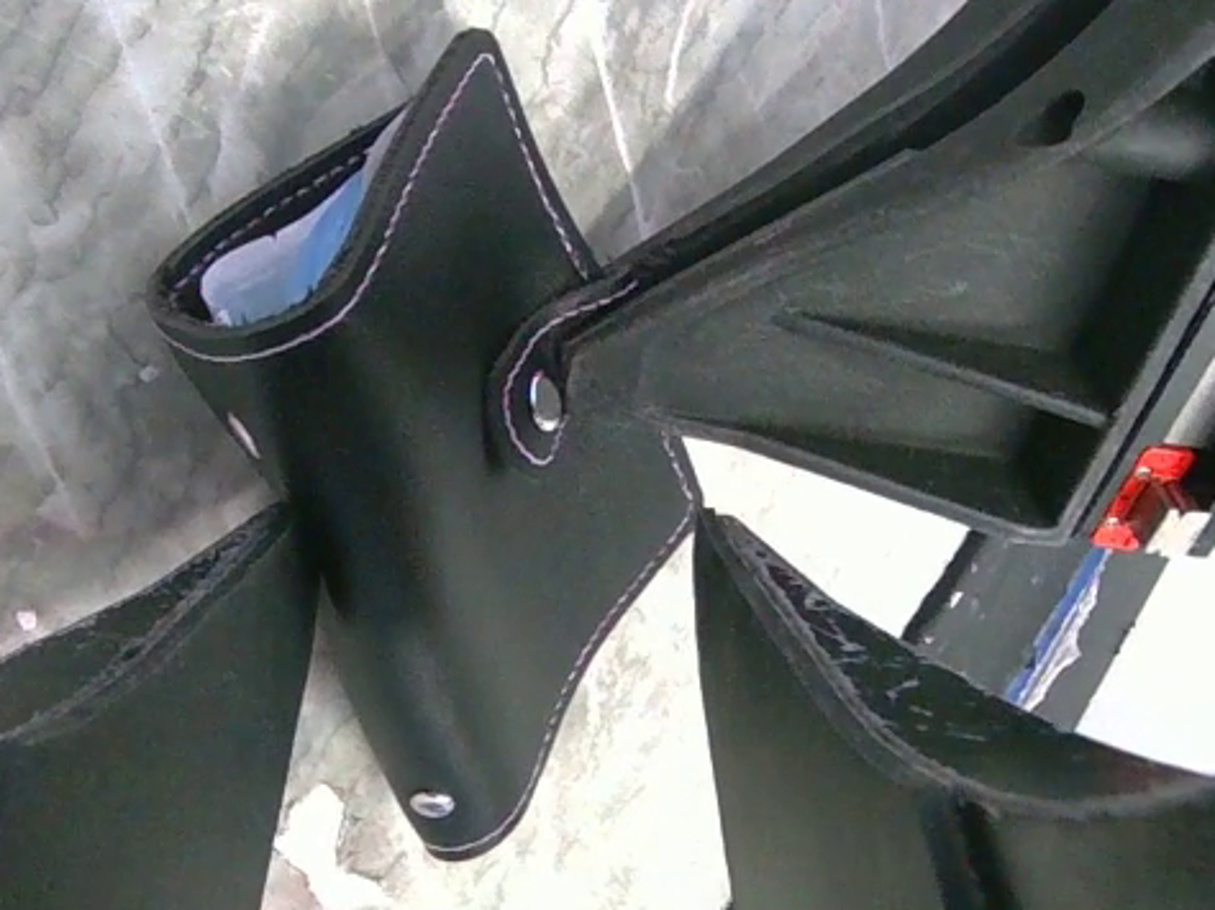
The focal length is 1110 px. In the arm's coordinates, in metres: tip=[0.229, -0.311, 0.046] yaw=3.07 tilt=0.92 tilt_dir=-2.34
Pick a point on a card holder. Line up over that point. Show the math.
Card holder: at (490, 534)
Where the gripper would land: (474, 516)
Offset right in the image ≈ 0.004 m
Offset up in the image ≈ -0.005 m
Image right, in the arm's axes = (cos(yaw), sin(yaw)) = (cos(3.07), sin(3.07)) = (-0.997, 0.072)
Image up, in the arm's axes = (-sin(yaw), cos(yaw)) = (-0.072, -0.997)
Move = offset right * image right + offset up * image up = 0.004 * (-0.997, 0.072) + (-0.005) * (-0.072, -0.997) = (-0.004, 0.005) m
Target = tip + move = (0.229, -0.311) + (-0.004, 0.005) = (0.225, -0.306) m
Distance to move = sqrt((-0.004)^2 + 0.005^2) = 0.006 m
Lined up before the move (within 0.02 m)? 0.006 < 0.02, so yes
